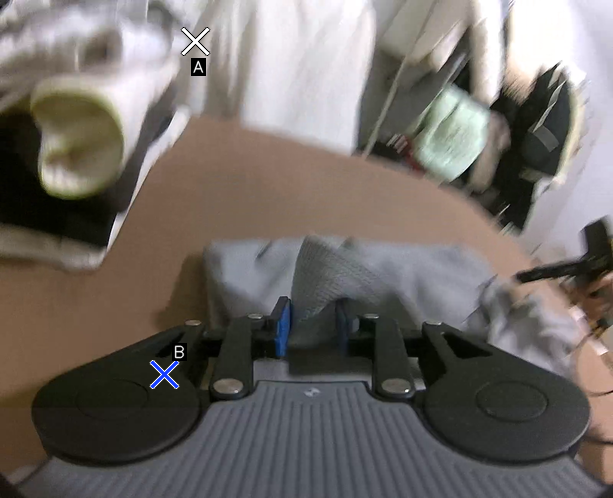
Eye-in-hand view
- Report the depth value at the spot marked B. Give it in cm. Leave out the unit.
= 6.3
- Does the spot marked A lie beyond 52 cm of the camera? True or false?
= True.
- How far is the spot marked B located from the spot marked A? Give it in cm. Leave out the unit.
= 120.9
